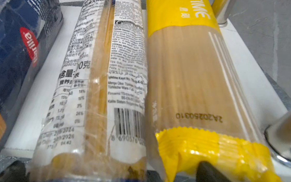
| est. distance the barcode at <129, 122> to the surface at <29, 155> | 8cm |
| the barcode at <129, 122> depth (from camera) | 11cm |
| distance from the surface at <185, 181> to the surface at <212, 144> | 10cm |
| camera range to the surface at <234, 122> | 12cm |
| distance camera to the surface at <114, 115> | 11cm |
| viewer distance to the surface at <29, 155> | 12cm |
